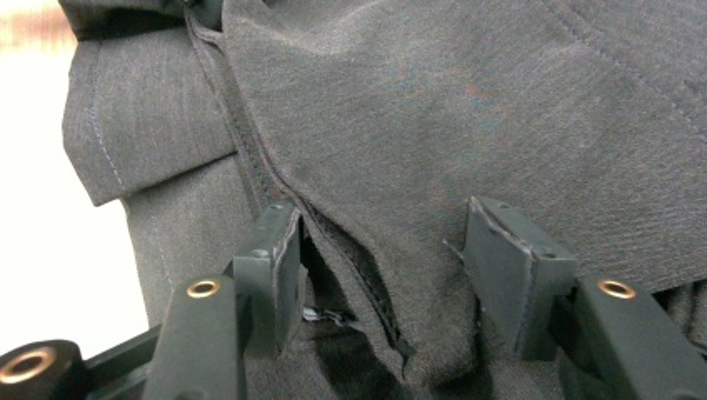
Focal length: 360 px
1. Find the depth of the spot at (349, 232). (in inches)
It's roughly 4.2 in from the lens.
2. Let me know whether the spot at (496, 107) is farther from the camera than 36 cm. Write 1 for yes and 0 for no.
0
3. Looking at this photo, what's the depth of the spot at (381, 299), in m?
Looks like 0.099 m.
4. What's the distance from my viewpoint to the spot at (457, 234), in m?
Looks like 0.113 m.
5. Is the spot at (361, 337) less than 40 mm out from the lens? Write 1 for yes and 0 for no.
0
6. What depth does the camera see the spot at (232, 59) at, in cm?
15.7 cm.
